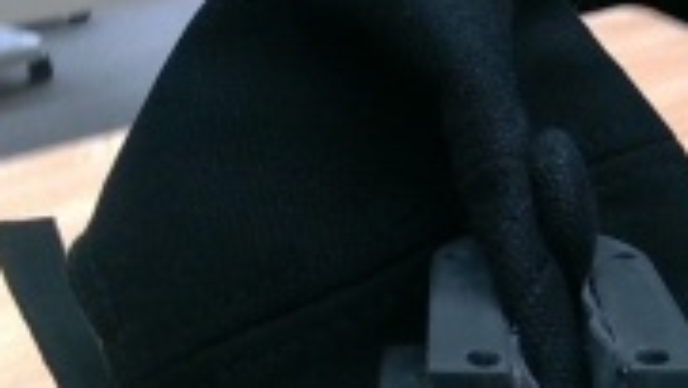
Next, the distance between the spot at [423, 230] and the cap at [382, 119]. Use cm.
1.7 cm
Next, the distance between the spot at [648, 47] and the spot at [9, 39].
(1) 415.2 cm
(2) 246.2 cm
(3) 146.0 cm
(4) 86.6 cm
(3) 146.0 cm
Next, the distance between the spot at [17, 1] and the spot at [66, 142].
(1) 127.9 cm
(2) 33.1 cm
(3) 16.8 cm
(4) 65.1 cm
(2) 33.1 cm
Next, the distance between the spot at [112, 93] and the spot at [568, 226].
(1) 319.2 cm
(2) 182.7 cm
(2) 182.7 cm
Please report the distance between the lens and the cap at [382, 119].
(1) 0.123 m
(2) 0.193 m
(1) 0.123 m
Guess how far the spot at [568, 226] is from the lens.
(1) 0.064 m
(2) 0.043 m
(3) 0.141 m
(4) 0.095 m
(4) 0.095 m
